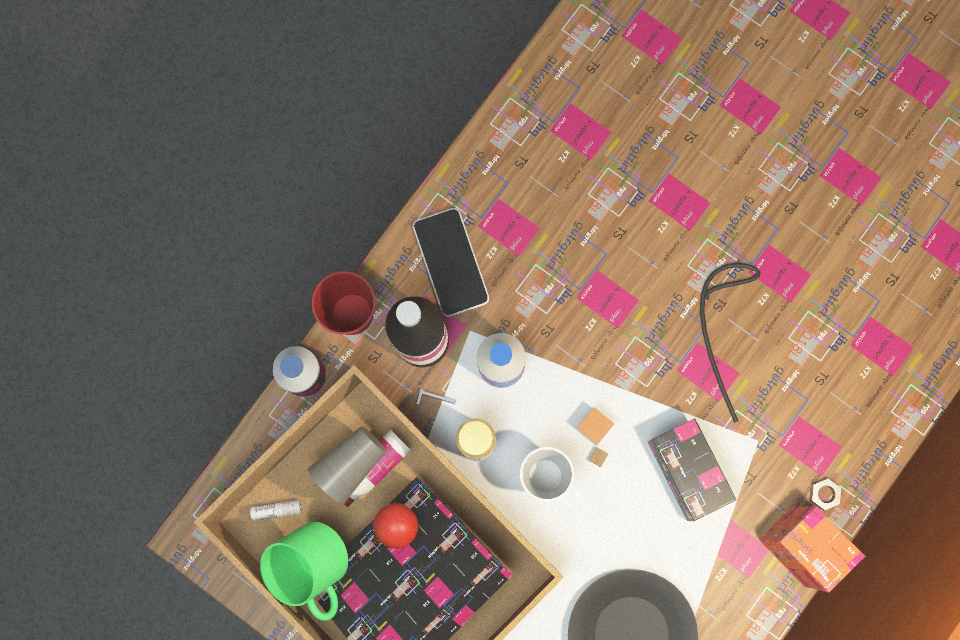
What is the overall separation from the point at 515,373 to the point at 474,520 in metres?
0.231

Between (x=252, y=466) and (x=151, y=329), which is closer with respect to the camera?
(x=252, y=466)

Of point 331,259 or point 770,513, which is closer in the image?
point 770,513

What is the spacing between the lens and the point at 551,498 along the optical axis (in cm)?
197.3

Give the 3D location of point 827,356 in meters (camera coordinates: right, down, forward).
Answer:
(0.497, 0.052, 2.095)

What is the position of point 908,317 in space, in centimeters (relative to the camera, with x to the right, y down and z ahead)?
(61.4, -0.4, 210.0)

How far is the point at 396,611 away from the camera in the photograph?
1933 mm

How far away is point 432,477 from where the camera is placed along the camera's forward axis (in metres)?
2.080

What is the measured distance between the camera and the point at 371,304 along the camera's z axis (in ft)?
6.785

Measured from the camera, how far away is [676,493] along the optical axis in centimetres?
203.5

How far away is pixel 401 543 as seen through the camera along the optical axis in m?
1.944

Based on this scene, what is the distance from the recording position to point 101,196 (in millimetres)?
3093

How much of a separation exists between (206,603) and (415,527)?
1.167 meters

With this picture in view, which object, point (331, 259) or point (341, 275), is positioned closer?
point (341, 275)

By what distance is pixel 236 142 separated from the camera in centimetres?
310.2

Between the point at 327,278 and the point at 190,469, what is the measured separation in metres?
1.136

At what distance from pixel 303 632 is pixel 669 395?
609mm
